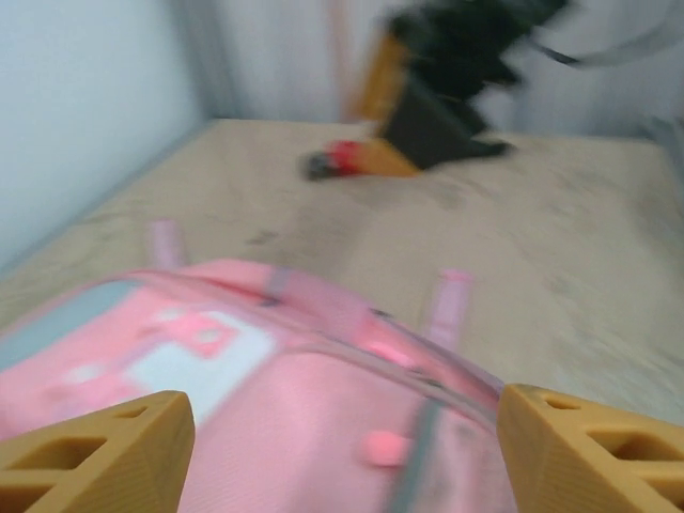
Input: Estimate depth: pixel <369, 95>. Roughly is fine.
Output: roughly 0.31 m
Input: How far back from the lens is pixel <176, 27>? Roughly is fine.
Output: roughly 0.77 m
Input: What is the depth value of pixel <357, 344>? Roughly is fine.
Output: roughly 0.31 m
Input: Which sits closer to the camera, pixel <99, 467> or pixel <677, 219>, in this frame?
Output: pixel <99, 467>
